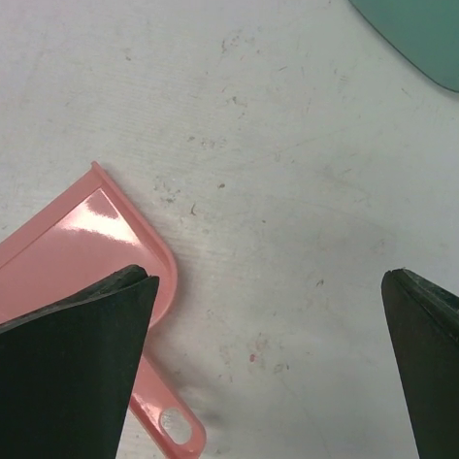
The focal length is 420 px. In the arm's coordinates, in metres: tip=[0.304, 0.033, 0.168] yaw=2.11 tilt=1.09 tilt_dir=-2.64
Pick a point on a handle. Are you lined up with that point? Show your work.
Handle: at (153, 398)
Where the gripper would land if it went straight down: (251, 298)
Error right in the picture: about -0.060 m
Error up in the picture: about -0.064 m
Picture right, in the arm's axes = (cos(yaw), sin(yaw)) = (cos(2.11), sin(2.11)) = (-0.513, 0.858)
Picture up, in the arm's axes = (-sin(yaw), cos(yaw)) = (-0.858, -0.513)
Move = error right * picture right + error up * picture up = -0.060 * (-0.513, 0.858) + (-0.064) * (-0.858, -0.513) = (0.086, -0.019) m
Target = tip + move = (0.304, 0.033) + (0.086, -0.019) = (0.390, 0.014) m
Distance to move = sqrt(0.086^2 + (-0.019)^2) = 0.088 m
Lined up (within 0.02 m)? 0.088 >= 0.02, so no
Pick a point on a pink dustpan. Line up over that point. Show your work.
Pink dustpan: at (88, 236)
Where the gripper would land if it went straight down: (251, 298)
Error right in the picture: about -0.120 m
Error up in the picture: about 0.044 m
Picture right, in the arm's axes = (cos(yaw), sin(yaw)) = (cos(2.11), sin(2.11)) = (-0.513, 0.858)
Picture up, in the arm's axes = (-sin(yaw), cos(yaw)) = (-0.858, -0.513)
Move = error right * picture right + error up * picture up = -0.120 * (-0.513, 0.858) + 0.044 * (-0.858, -0.513) = (0.024, -0.126) m
Target = tip + move = (0.304, 0.033) + (0.024, -0.126) = (0.328, -0.093) m
Distance to move = sqrt(0.024^2 + (-0.126)^2) = 0.128 m
Lined up to begin with (within 0.02 m)? 0.128 >= 0.02, so no
